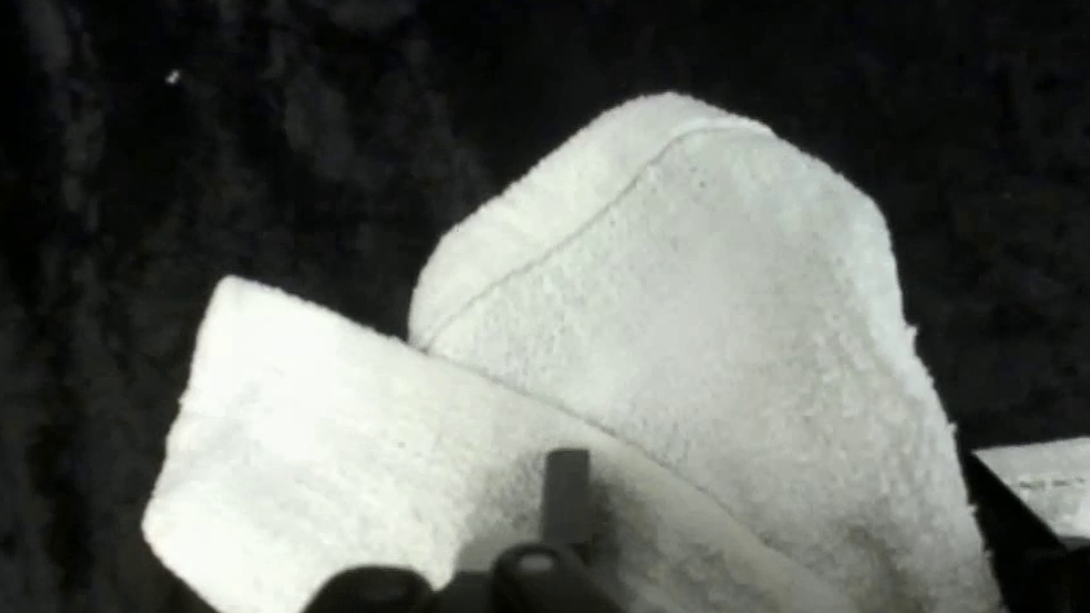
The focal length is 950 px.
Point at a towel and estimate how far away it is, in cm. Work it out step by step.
Pixel: (656, 325)
Edge pixels: (198, 335), (954, 433)
Span in pixels = √((954 − 198)² + (433 − 335)²) = 762 px
Real span ≈ 12.6 cm
Distance from the camera = focal length × real span ÷ span in pixels = 950 × 12.6 ÷ 762 = 15.7 cm
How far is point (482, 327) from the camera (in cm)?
15.2
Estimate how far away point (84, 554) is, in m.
0.188
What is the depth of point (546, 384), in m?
0.148
